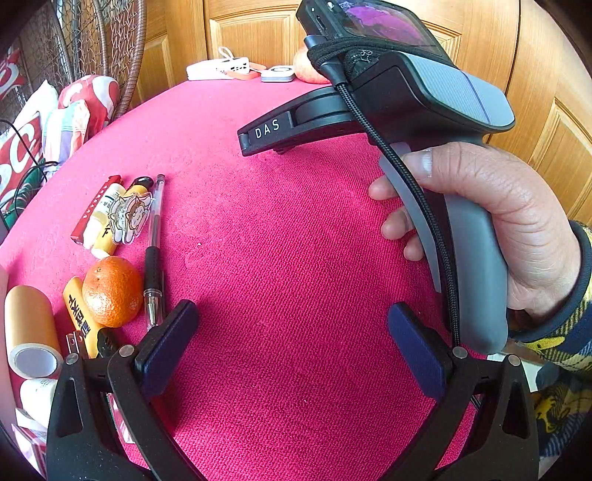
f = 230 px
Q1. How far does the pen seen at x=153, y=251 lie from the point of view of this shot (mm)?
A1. 125 millimetres

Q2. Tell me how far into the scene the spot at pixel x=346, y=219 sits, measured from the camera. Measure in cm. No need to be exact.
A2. 15 centimetres

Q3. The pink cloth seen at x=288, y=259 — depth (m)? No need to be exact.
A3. 0.13 metres

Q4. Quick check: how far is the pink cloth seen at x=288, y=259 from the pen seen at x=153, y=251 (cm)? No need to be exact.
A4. 9 centimetres

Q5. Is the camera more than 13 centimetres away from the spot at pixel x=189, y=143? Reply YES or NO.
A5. YES

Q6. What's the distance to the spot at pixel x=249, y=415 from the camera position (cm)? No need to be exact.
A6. 8 centimetres

